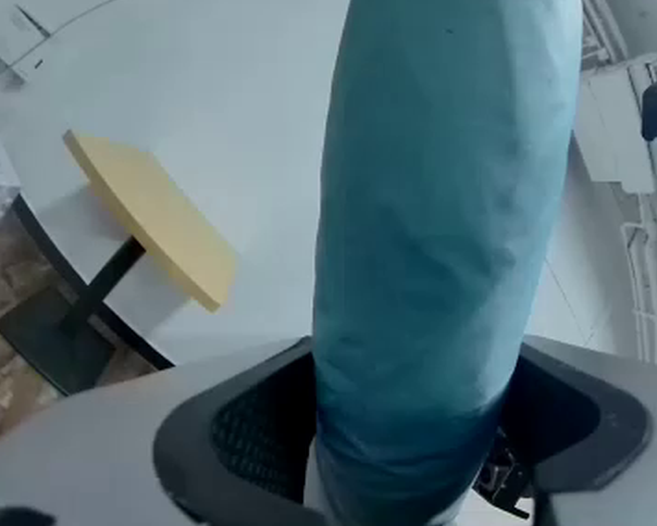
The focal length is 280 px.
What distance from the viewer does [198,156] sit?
1189mm

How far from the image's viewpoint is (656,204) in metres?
1.233

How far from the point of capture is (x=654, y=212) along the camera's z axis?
125.5 centimetres

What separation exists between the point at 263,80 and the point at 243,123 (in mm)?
223

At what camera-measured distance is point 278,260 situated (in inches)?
54.02

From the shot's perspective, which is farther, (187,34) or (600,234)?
(600,234)

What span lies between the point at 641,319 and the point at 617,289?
0.460 metres

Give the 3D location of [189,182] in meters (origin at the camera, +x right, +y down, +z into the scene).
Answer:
(-0.629, -0.330, 1.212)

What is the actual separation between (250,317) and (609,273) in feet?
11.261

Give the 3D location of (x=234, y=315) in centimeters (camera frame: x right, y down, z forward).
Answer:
(-45.2, 25.7, 139.8)

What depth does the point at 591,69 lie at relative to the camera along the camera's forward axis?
105.0 centimetres

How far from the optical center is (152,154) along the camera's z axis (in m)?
1.144

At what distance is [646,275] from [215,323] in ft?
11.045

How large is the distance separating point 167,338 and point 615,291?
13.450 feet

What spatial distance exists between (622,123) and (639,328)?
9.066ft

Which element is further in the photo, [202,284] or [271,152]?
[271,152]

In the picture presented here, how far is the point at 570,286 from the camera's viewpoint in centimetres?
196.9

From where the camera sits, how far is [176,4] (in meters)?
0.954

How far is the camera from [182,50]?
3.402 ft

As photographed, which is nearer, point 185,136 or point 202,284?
point 202,284

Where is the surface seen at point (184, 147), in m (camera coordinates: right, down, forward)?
(-0.662, -0.476, 1.166)
